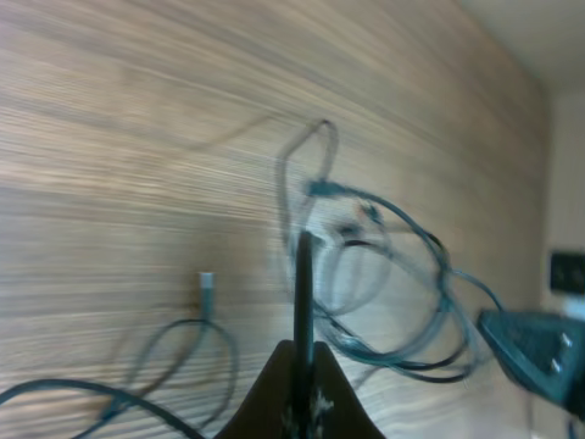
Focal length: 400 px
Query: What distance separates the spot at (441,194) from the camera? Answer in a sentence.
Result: From where the picture was taken, the spot at (441,194) is about 58 centimetres away.
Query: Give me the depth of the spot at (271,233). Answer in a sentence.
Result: In this image, the depth of the spot at (271,233) is roughly 39 centimetres.
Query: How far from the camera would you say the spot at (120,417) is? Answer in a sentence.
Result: From the viewpoint of this photo, the spot at (120,417) is 30 centimetres away.
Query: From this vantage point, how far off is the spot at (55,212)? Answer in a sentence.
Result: From the viewpoint of this photo, the spot at (55,212) is 27 centimetres away.
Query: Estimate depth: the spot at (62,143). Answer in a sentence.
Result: The spot at (62,143) sits 27 centimetres from the camera.
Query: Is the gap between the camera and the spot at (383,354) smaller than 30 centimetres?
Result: no
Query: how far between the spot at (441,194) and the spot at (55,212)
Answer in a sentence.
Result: Going straight from the spot at (441,194) to the spot at (55,212) covers 49 centimetres.
